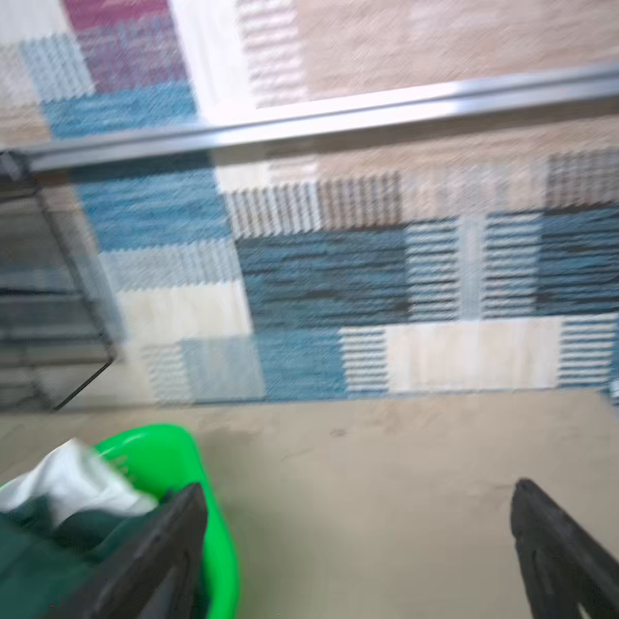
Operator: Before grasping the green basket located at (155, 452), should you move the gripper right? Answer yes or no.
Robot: No.
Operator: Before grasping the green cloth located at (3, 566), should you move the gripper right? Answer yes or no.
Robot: No.
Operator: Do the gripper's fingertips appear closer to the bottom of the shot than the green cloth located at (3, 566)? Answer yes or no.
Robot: No.
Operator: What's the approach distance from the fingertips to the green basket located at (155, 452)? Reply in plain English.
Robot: Looking down the gripper's axis, the fingertips are behind the green basket located at (155, 452) by 0.201 m.
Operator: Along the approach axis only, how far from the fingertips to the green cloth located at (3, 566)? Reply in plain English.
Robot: In the pointing direction, the distance still to close between the jaws and the green cloth located at (3, 566) is 0.068 m.
